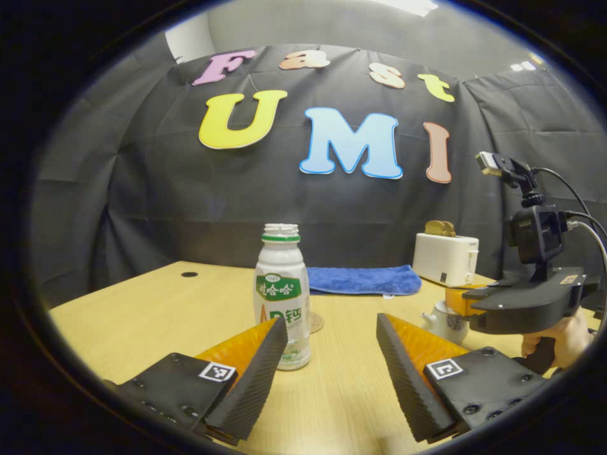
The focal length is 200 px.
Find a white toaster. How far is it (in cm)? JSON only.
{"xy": [444, 258], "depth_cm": 51.9}
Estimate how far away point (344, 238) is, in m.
0.66
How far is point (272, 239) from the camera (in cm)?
19.2
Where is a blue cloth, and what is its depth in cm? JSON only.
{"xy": [394, 280], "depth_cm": 50.9}
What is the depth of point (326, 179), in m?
0.65
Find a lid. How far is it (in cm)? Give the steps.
Position in the image: (279, 232)
Opposite edges: (264, 231), (298, 232)
Apparent size = √((298 − 264)² + (232 − 231)²) = 34 px
True size ≈ 3.4 cm
Depth = focal length × true size ÷ apparent size = 200 × 3.4 ÷ 34 = 20.0 cm
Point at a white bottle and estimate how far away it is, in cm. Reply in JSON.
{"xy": [282, 277], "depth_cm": 18.5}
